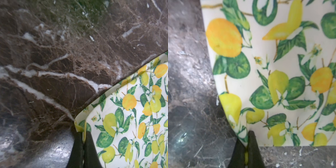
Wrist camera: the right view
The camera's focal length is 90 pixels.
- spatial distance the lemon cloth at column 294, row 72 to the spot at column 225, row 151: 104 millimeters.
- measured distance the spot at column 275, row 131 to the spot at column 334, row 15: 109 millimeters.
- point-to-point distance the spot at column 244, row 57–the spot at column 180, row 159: 118 millimeters.
